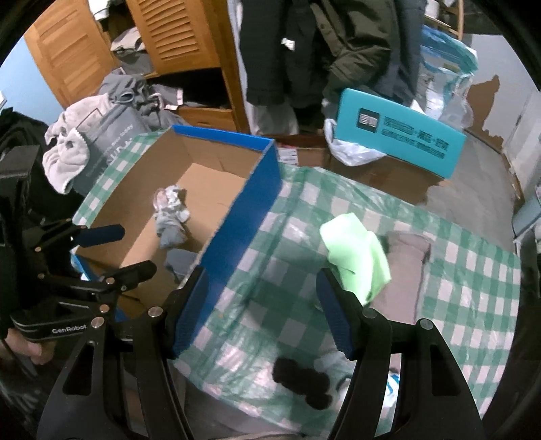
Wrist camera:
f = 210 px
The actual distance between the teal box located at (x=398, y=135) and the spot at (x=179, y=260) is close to 52 cm.
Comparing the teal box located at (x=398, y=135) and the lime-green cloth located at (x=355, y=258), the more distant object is the teal box.
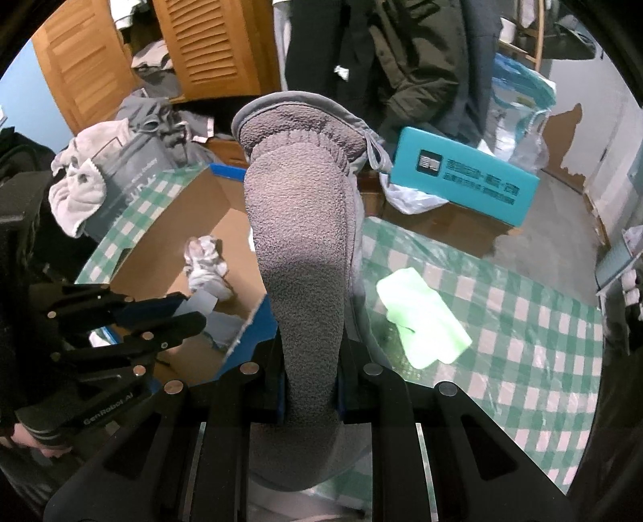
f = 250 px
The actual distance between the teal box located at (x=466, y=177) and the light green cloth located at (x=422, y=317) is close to 34 cm.
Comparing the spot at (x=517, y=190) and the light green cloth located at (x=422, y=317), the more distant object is the spot at (x=517, y=190).
